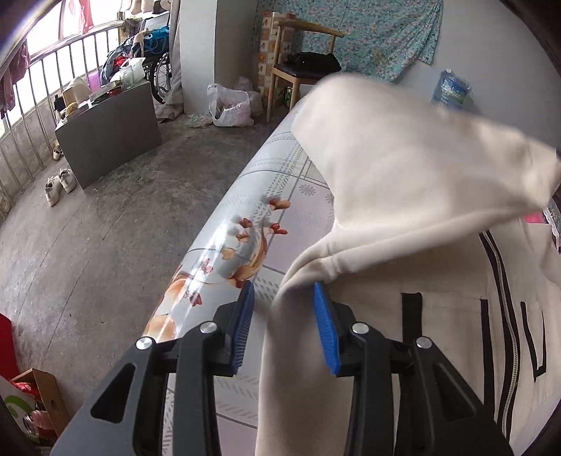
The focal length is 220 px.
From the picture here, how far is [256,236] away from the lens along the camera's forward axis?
6.13 inches

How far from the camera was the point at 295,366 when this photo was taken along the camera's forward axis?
100 millimetres

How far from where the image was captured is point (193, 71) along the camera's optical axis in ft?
3.351

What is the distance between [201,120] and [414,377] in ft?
4.925

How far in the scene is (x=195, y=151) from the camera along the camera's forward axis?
1.011 metres

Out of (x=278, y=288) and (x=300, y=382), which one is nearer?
(x=300, y=382)

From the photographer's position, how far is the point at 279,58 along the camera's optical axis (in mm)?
964

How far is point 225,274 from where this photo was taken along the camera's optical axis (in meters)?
0.136

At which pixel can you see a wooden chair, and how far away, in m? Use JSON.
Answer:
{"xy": [302, 74], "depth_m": 0.811}

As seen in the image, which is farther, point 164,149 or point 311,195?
point 164,149

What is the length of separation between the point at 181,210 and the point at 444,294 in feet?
2.758

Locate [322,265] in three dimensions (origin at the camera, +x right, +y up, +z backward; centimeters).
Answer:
(2.4, -1.7, -12.1)

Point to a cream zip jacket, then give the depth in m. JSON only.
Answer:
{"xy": [438, 316], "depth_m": 0.120}

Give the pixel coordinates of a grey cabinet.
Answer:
(105, 133)

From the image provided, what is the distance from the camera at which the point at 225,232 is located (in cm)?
16.1

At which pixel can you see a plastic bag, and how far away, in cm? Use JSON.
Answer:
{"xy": [228, 105], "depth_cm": 114.8}

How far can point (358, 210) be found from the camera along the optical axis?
0.471 feet

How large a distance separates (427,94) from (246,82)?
4.629ft

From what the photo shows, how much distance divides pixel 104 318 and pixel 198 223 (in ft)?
1.617

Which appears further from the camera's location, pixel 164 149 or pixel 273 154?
pixel 164 149

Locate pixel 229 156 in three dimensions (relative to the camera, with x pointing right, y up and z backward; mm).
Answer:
(-254, 397, -1009)
